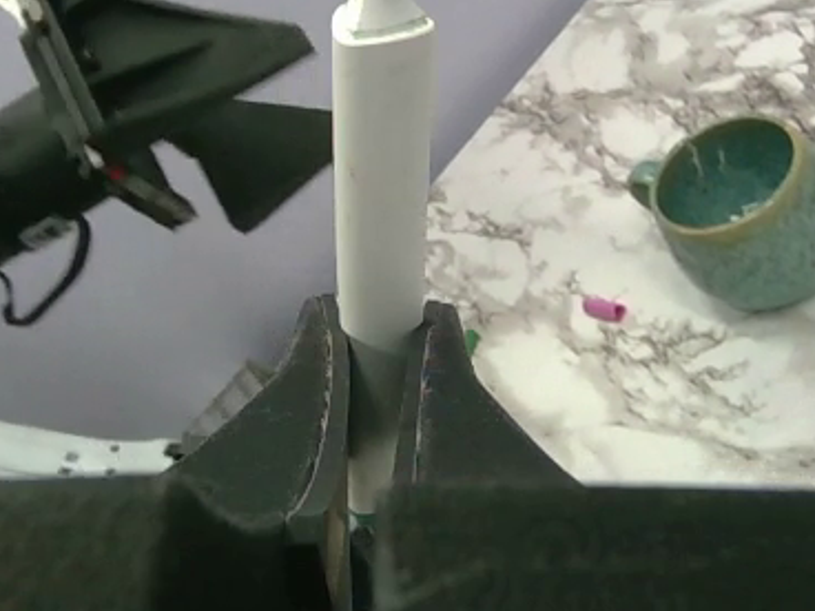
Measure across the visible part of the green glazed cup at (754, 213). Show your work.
Physical size ≈ 11.6 cm
Endpoints: (701, 133), (809, 295)
Size in pixels = √((809 - 701)² + (295 - 133)²) = 195 px
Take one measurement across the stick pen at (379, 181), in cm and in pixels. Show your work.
Physical size ≈ 1.2 cm
Endpoints: (335, 181), (428, 181)
Size in pixels = 428 - 335 = 93 px
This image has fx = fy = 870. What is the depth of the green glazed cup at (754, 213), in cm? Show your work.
Distance = focal length × physical size / size in pixels = 870 × 11.6 / 195 = 51.8 cm
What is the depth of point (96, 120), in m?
0.312
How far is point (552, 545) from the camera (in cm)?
3.2
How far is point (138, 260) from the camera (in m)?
0.791
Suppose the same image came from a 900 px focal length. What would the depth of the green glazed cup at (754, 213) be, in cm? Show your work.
Distance = focal length × physical size / size in pixels = 900 × 11.6 / 195 = 53.5 cm
